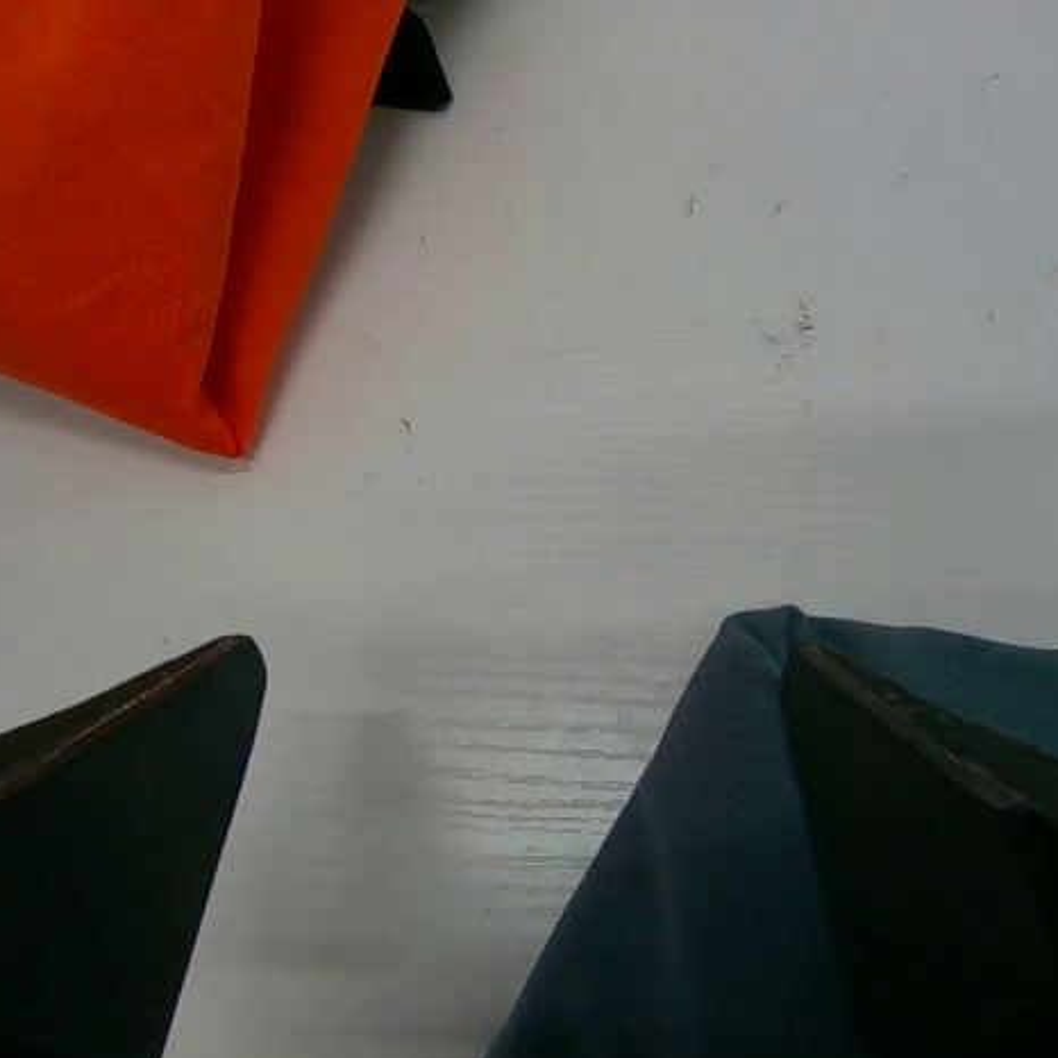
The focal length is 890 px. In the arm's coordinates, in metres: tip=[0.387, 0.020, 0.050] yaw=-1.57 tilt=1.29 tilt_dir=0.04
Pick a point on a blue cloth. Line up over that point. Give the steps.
Blue cloth: pixel (700, 909)
Spot straight below the gripper: (548, 709)
Offset right in the image: about 0.028 m
Offset up in the image: about -0.039 m
Image right, in the arm's axes = (cos(yaw), sin(yaw)) = (cos(-1.57), sin(-1.57)) = (0.001, -1.000)
Image up, in the arm's axes = (-sin(yaw), cos(yaw)) = (1.000, 0.001)
Move = offset right * image right + offset up * image up = 0.028 * (0.001, -1.000) + (-0.039) * (1.000, 0.001) = (-0.039, -0.028) m
New position = tip + move = (0.387, 0.020) + (-0.039, -0.028) = (0.348, -0.008) m
Length of the move = sqrt((-0.039)^2 + (-0.028)^2) = 0.048 m
Already lined up (within 0.02 m)? 0.048 >= 0.02, so no
